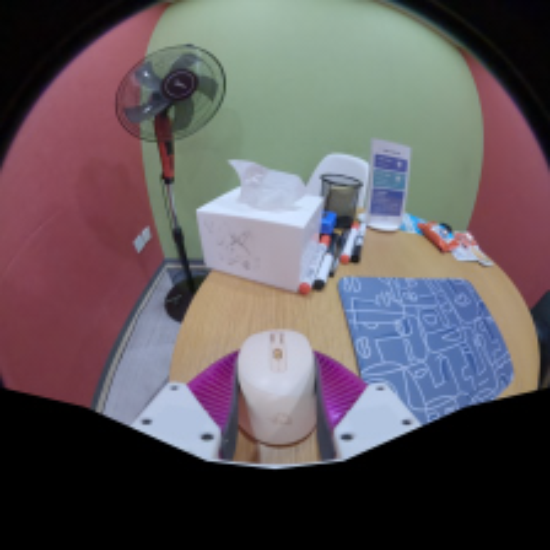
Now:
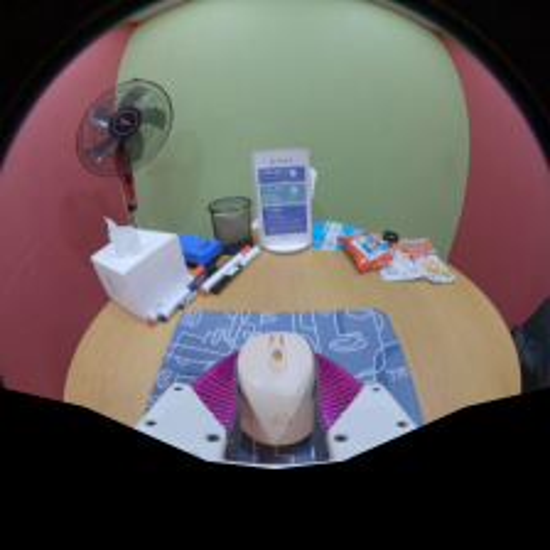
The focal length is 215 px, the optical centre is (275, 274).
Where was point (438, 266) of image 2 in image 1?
[480, 254]
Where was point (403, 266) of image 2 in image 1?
[463, 251]
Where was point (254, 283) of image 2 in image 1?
[380, 255]
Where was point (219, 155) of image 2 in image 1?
[260, 137]
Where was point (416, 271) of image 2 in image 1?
[471, 255]
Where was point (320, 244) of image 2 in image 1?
[404, 227]
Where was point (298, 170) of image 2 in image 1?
[402, 162]
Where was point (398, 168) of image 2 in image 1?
[423, 168]
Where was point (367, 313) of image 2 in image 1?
[461, 280]
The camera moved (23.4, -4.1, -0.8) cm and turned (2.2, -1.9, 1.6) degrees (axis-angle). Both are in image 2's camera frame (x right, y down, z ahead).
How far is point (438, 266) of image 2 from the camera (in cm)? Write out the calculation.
In image 1: (480, 254)
Lens distortion: too large to triangulate
Depth ~ 37.3 cm
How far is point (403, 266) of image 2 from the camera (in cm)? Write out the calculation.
In image 1: (463, 251)
Lens distortion: too large to triangulate
Depth ~ 37.5 cm
